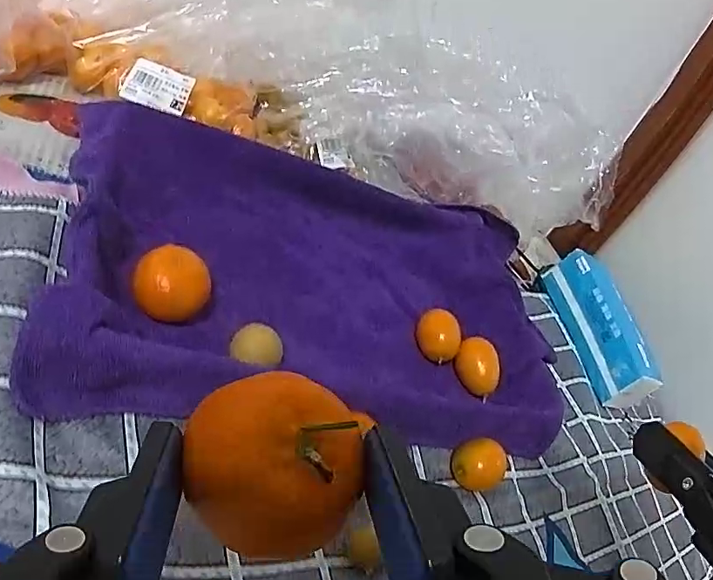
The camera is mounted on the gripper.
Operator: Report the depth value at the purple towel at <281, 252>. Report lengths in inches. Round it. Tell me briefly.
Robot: The purple towel at <281, 252> appears at a camera distance of 14 in.
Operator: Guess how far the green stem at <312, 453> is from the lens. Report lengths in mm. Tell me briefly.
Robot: The z-distance from the camera to the green stem at <312, 453> is 101 mm.
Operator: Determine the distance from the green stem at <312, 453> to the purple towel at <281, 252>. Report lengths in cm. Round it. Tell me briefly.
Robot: The distance from the green stem at <312, 453> to the purple towel at <281, 252> is 27 cm.
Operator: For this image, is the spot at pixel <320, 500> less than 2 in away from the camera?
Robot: nope
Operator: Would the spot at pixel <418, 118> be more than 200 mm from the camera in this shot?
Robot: yep
